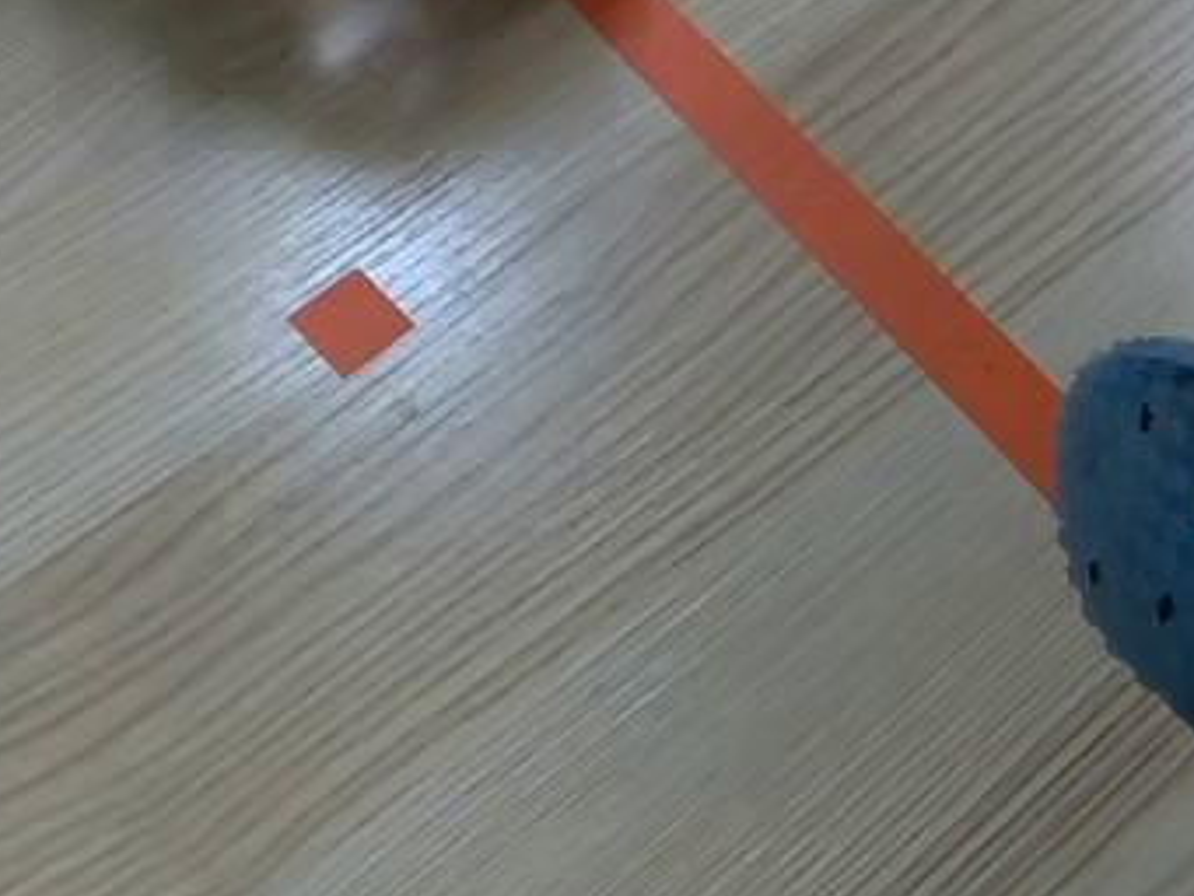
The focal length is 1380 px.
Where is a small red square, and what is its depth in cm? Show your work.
Pixel: (348, 320)
Edges: (320, 349), (383, 293)
Size in the image = √((383 - 320)² + (349 - 293)²) = 84 px
Physical size ≈ 1.9 cm
Depth = focal length × physical size / size in the image = 1380 × 1.9 / 84 = 31.2 cm
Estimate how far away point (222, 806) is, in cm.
26.8
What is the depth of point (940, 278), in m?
0.30
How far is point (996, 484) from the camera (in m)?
0.28
